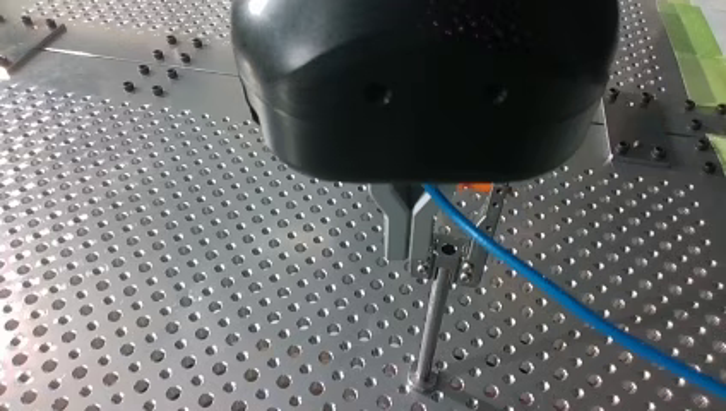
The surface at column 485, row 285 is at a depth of 0.356 meters.
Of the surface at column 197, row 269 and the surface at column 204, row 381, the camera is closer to the surface at column 204, row 381.
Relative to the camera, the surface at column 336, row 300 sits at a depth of 0.348 meters.
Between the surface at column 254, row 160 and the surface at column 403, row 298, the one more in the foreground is the surface at column 403, row 298.
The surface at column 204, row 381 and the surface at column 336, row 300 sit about 0.095 meters from each other.
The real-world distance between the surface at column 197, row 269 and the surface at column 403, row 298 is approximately 0.144 meters.
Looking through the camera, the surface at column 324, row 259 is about 0.370 meters away.
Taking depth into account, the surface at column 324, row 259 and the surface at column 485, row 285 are 0.113 meters apart.
